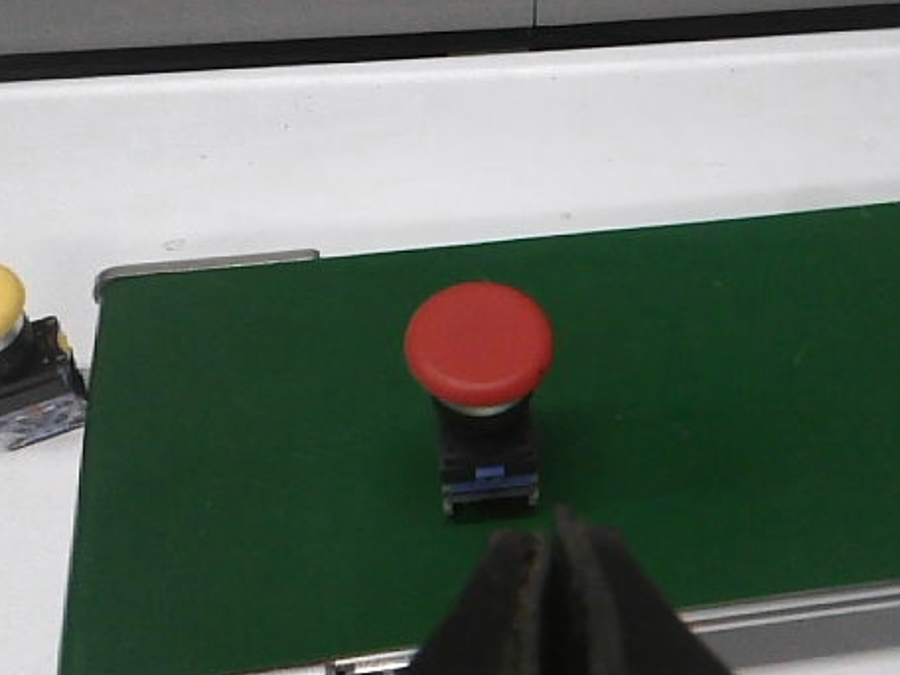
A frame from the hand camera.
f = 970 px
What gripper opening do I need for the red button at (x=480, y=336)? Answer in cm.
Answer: Maybe 3.8cm.
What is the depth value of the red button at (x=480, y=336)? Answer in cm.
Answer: I'd say 25.5cm.
